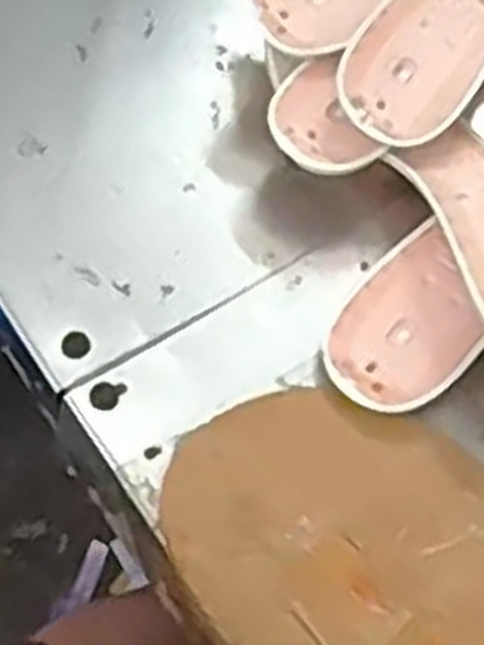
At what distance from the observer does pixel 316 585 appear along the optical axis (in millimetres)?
352

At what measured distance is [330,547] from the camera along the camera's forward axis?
1.174 ft

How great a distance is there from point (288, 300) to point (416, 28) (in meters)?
0.112

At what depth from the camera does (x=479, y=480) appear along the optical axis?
371 millimetres

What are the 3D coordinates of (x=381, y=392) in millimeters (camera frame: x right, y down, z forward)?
(47, 23, 377)

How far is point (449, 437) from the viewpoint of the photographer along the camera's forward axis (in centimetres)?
38.0

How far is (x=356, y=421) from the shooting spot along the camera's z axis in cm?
38.0

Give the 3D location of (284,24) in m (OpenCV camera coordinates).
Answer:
(0.017, -0.115, 0.408)

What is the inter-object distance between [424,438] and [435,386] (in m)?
0.018

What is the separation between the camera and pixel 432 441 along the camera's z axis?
1.242 feet

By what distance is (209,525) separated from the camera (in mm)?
358

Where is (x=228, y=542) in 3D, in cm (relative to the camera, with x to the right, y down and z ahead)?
(-0.5, 7.0, 35.6)

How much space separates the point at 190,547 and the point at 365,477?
64 mm

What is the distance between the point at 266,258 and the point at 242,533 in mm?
106

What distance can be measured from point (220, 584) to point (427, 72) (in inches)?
7.74

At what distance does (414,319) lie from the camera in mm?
386

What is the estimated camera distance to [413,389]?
1.236ft

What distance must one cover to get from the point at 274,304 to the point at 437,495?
0.088m

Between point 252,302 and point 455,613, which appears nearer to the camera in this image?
point 455,613
